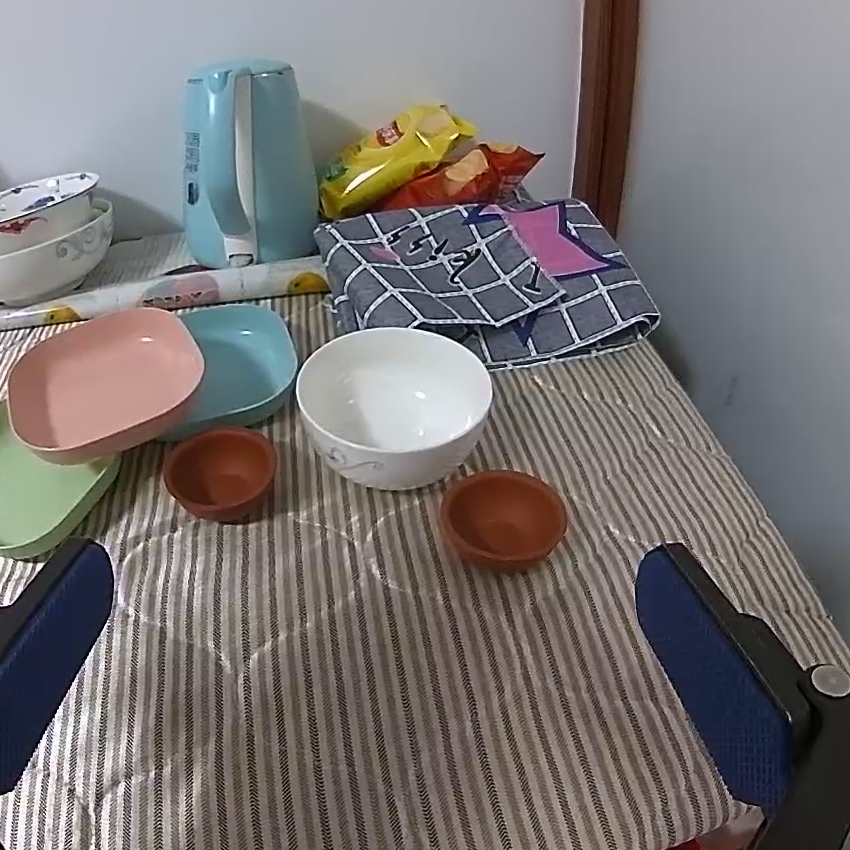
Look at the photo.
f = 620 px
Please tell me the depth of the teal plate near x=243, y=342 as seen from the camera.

Relative to the camera, the teal plate near x=243, y=342 sits at a depth of 50.6 centimetres.

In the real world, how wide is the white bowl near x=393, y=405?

Edge to edge, the white bowl near x=393, y=405 spans 11.7 centimetres.

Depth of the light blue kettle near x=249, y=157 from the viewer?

The light blue kettle near x=249, y=157 sits 53.9 centimetres from the camera.

